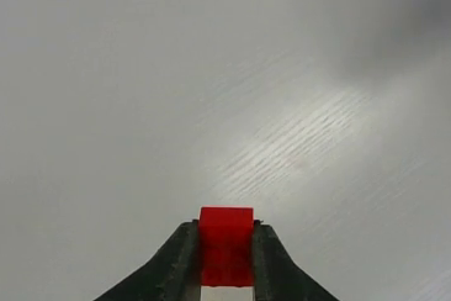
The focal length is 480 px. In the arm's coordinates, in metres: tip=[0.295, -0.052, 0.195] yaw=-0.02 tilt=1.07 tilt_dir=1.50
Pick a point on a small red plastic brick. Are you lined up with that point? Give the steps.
Small red plastic brick: at (226, 227)
Where the gripper would land if lowered vertically: (226, 235)
Gap right in the image ≈ 0.000 m
Gap up in the image ≈ 0.001 m
Image right, in the arm's axes = (cos(yaw), sin(yaw)) = (cos(-0.02), sin(-0.02)) = (1.000, -0.020)
Image up, in the arm's axes = (-sin(yaw), cos(yaw)) = (0.020, 1.000)
Move = gap right × image right + gap up × image up = 0.000 × (1.000, -0.020) + 0.001 × (0.020, 1.000) = (0.000, 0.001) m
Target = tip + move = (0.295, -0.052) + (0.000, 0.001) = (0.295, -0.051) m
Length of the move = √(0.000² + 0.001²) = 0.001 m
Lined up (within 0.02 m)? 0.001 < 0.02, so yes
